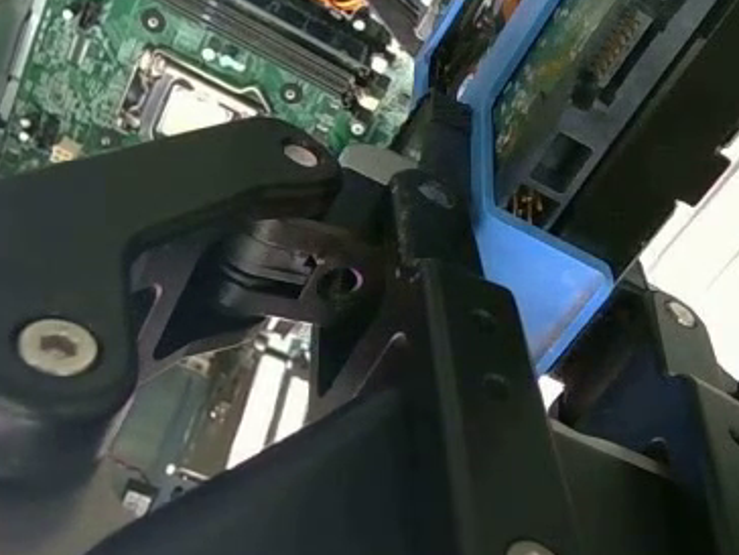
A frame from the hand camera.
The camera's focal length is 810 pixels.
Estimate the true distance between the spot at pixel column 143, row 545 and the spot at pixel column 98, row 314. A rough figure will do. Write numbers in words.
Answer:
two centimetres
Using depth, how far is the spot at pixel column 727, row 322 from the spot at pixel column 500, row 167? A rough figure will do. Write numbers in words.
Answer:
forty-two centimetres
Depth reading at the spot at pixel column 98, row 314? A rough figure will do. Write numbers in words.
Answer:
eight centimetres
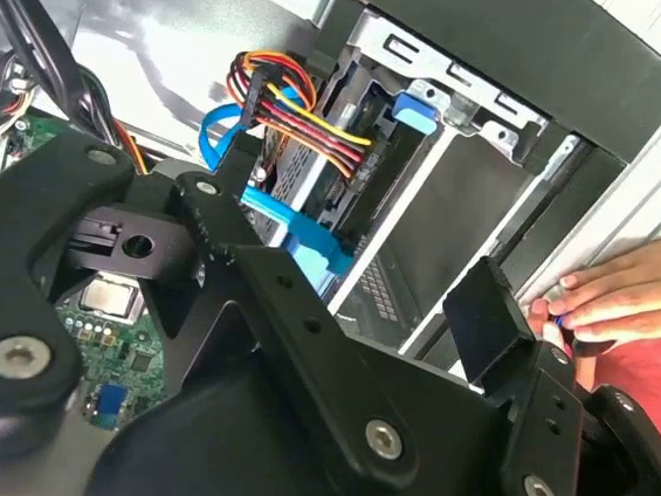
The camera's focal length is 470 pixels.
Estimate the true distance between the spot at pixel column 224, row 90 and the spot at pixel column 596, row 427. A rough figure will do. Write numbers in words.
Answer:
twenty-nine centimetres
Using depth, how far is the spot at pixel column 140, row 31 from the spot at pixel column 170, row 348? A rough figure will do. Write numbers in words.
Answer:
twenty-six centimetres
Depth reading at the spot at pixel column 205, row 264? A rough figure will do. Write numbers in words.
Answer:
nine centimetres
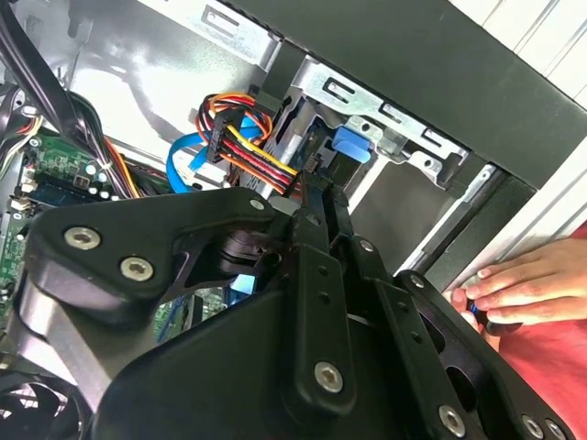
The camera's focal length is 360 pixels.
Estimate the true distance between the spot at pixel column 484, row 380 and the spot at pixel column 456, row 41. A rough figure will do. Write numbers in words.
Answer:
eleven centimetres
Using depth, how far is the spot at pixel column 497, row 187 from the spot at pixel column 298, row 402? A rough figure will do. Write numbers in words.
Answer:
fourteen centimetres
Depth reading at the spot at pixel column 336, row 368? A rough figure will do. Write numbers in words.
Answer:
seven centimetres
